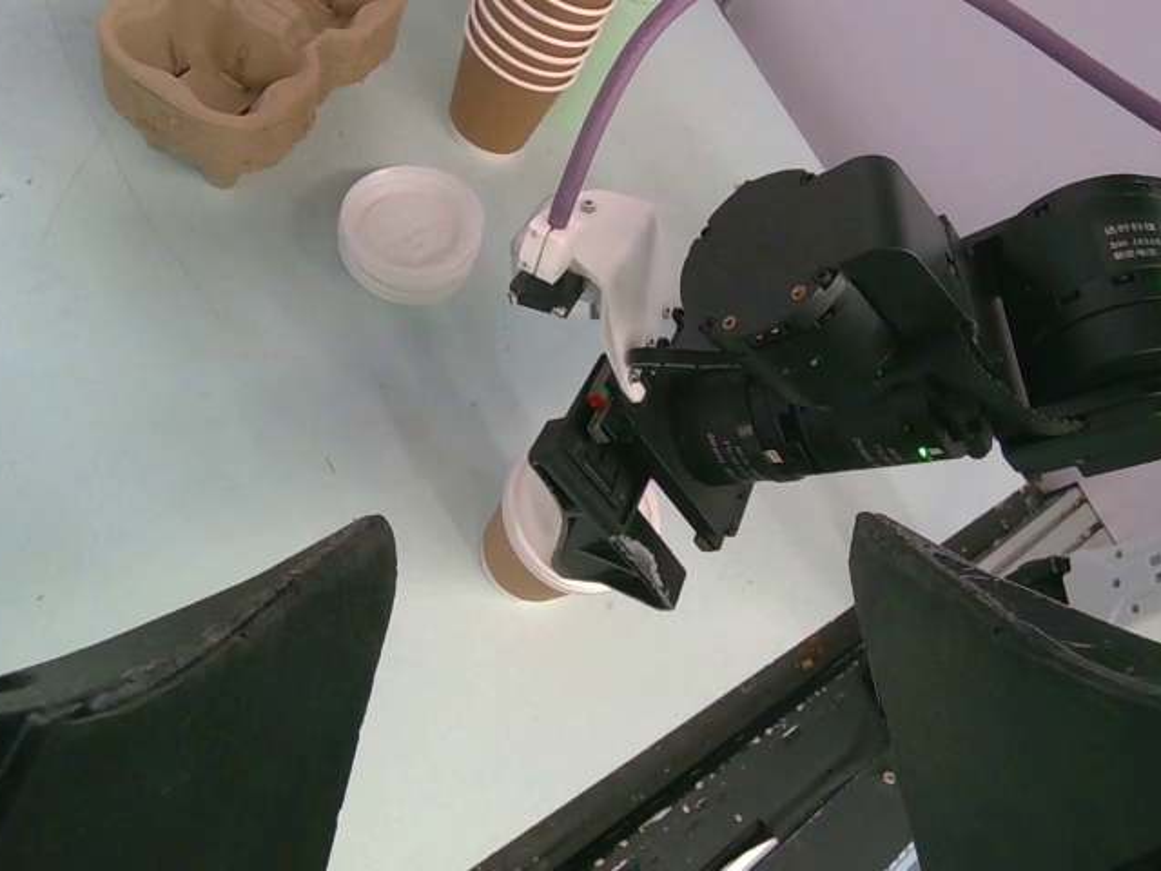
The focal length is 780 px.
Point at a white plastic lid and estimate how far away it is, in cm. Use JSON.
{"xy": [409, 218], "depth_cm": 52.9}
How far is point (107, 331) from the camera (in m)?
0.437
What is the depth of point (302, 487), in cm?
45.1
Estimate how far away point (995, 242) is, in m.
0.256
